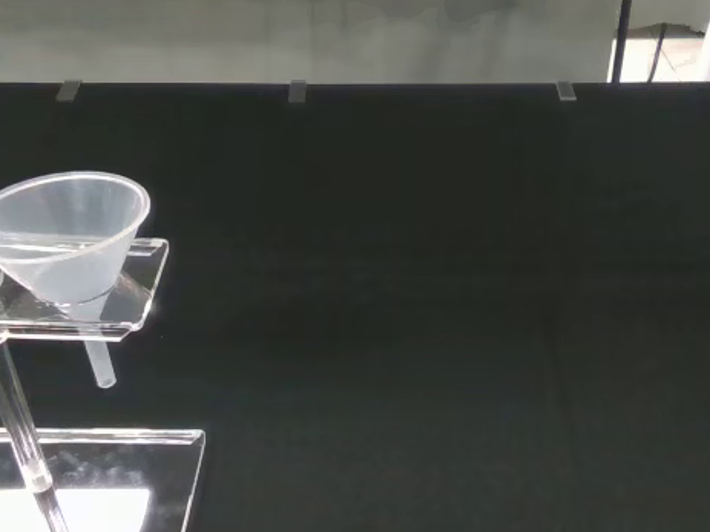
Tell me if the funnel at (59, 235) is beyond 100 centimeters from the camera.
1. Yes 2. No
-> 2
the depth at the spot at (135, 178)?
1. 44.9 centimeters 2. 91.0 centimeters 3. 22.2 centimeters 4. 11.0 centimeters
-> 2
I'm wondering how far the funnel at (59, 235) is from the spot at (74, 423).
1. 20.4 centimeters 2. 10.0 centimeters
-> 1
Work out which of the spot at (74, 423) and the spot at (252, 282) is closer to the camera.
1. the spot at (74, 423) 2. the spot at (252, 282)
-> 1
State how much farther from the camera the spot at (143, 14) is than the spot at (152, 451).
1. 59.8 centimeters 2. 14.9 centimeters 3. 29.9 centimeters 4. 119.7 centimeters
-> 1
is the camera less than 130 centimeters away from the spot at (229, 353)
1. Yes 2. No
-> 1
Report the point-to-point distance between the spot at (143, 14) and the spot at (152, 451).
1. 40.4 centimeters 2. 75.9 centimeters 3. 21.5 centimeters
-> 2
